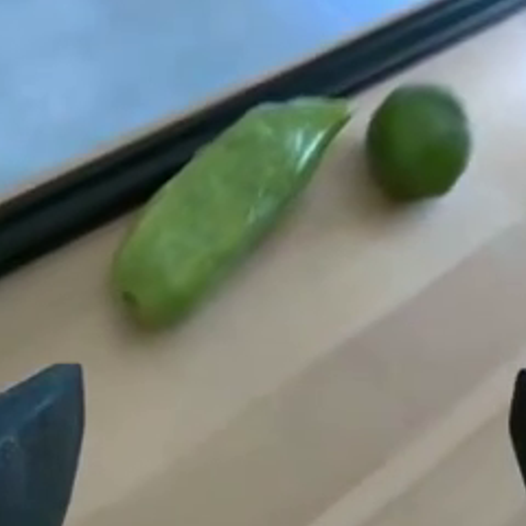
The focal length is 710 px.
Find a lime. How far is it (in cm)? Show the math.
Location: (417, 132)
Edge pixels: (418, 86), (418, 198)
Size in pixels = 198 - 86 = 112 px
Actual size ≈ 5.1 cm
Depth = focal length × actual size / size in pixels = 710 × 5.1 / 112 = 32.3 cm
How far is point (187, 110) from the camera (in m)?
0.327
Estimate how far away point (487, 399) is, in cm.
30.1
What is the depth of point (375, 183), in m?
0.346
